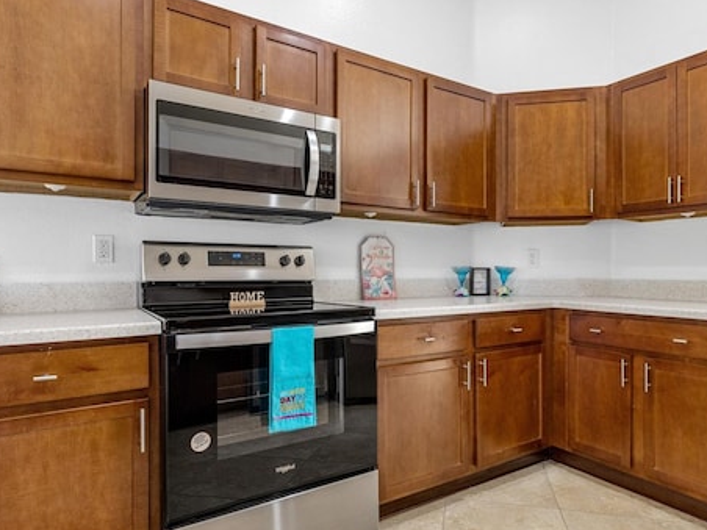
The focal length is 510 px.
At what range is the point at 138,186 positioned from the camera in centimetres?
202

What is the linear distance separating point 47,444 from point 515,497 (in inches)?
80.4

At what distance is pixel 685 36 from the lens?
284cm

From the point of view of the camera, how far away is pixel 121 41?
1.97 metres

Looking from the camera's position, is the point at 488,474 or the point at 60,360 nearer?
the point at 60,360

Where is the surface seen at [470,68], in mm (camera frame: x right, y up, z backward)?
(804, 1353, -3405)

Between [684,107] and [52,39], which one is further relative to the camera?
[684,107]

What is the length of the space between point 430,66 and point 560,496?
2.60m

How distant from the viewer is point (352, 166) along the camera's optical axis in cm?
253

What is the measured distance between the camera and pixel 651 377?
7.84 feet

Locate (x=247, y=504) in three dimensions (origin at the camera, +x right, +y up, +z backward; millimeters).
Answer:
(-376, -860, -1864)

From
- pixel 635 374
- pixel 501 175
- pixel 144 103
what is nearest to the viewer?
pixel 144 103

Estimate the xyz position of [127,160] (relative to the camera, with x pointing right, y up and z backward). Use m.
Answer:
(-0.86, 0.40, -1.98)

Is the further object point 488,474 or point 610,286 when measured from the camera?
point 610,286

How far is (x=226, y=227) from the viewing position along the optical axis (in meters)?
2.49

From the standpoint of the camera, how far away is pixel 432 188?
2.80 meters

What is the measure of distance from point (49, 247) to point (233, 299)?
76 centimetres

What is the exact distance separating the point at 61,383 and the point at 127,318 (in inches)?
12.3

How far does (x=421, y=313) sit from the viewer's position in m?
2.35

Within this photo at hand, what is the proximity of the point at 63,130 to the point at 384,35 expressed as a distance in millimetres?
1924

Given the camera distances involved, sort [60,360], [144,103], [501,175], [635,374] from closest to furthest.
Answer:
1. [60,360]
2. [144,103]
3. [635,374]
4. [501,175]

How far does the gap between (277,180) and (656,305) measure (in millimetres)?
1913

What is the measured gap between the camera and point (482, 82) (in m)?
3.41
